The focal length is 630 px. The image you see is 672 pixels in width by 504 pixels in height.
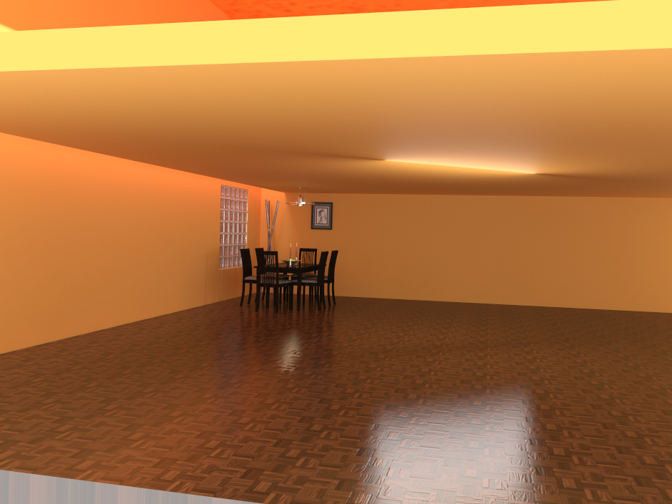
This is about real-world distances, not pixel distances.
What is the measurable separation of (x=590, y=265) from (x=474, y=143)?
6087 millimetres

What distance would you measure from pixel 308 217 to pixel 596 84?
27.1 ft

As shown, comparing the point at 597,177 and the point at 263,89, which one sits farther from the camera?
the point at 597,177

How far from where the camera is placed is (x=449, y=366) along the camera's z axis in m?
5.18

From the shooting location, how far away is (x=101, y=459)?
292 cm

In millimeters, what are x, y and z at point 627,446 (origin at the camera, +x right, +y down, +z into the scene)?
(1510, 1007, 3274)

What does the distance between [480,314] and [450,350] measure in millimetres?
2884

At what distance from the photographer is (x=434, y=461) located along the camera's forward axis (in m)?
2.99

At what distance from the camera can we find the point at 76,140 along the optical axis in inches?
193

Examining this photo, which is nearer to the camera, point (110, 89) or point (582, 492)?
point (582, 492)

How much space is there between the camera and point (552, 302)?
982 centimetres

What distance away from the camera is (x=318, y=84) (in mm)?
2793

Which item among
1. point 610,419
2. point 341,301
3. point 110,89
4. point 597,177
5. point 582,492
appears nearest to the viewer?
point 582,492

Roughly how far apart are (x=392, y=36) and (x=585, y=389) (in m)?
3.19

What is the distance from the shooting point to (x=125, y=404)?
12.6ft

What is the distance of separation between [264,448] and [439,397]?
1471 millimetres

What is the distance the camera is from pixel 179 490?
8.51ft

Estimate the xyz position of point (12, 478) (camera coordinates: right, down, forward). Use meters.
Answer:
(-1.39, 0.98, 2.76)

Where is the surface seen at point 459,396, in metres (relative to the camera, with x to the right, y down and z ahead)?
(0.82, 0.96, 4.20)

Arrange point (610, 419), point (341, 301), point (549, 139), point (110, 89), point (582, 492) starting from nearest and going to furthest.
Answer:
point (582, 492)
point (110, 89)
point (610, 419)
point (549, 139)
point (341, 301)

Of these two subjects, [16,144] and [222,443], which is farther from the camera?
[16,144]

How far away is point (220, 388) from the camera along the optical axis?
427cm

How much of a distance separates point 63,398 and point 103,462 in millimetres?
1227
